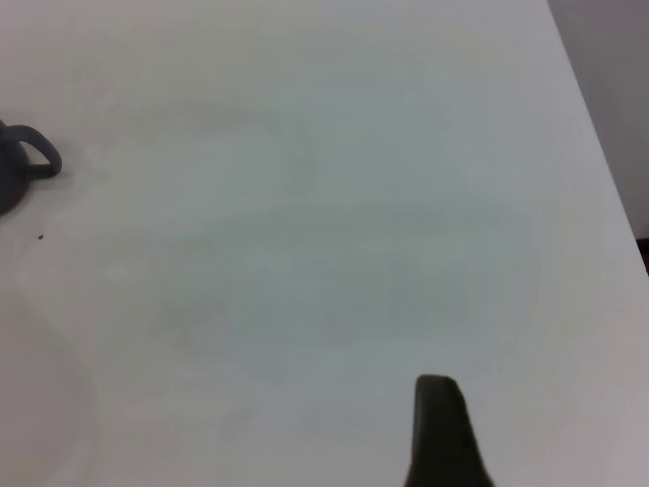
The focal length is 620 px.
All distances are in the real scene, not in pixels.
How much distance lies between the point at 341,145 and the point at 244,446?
291 mm

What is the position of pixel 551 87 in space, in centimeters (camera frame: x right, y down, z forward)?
(23.4, -16.2, 62.6)

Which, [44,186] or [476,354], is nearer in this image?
[476,354]

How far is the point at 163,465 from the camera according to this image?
17.78 inches

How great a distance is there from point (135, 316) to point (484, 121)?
1.225ft

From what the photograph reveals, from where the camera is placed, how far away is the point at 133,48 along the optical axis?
658 millimetres

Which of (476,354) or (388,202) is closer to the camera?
(476,354)

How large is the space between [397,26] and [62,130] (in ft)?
1.189

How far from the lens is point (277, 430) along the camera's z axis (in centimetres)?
46.3

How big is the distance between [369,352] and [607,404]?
0.599 feet

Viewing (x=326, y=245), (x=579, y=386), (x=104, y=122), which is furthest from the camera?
(x=104, y=122)

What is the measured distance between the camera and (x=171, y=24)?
67.5 cm

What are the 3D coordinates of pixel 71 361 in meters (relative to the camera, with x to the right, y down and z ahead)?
(-0.195, 0.089, 0.491)

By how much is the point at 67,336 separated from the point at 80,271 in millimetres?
59

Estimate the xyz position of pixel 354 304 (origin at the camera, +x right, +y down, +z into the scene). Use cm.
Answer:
(2.9, 4.7, 51.2)

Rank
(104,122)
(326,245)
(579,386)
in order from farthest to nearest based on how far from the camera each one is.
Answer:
(104,122)
(326,245)
(579,386)

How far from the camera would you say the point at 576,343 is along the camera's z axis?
49.5 cm

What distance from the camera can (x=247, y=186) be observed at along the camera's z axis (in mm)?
571

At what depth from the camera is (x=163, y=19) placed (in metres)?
0.679

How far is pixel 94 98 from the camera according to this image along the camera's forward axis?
62.5cm

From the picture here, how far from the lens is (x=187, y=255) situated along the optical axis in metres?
0.537

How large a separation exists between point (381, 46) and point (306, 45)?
0.261ft
